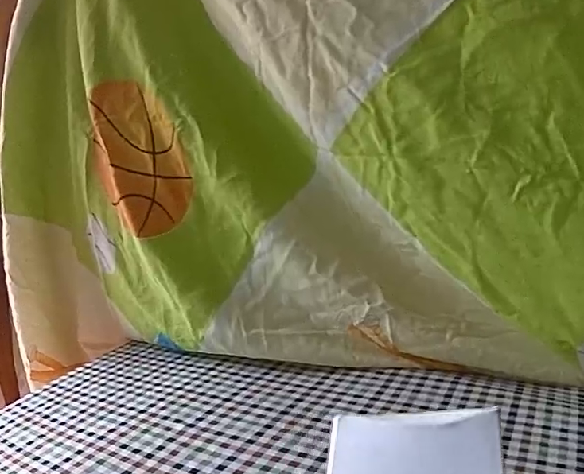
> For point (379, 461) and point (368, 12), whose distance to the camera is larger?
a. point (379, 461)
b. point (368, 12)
b
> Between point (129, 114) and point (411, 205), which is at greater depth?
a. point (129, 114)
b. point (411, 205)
a
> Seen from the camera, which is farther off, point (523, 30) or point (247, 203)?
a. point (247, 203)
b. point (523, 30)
a
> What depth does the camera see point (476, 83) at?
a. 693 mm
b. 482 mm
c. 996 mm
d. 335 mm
d
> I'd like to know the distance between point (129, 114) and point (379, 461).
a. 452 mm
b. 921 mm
a
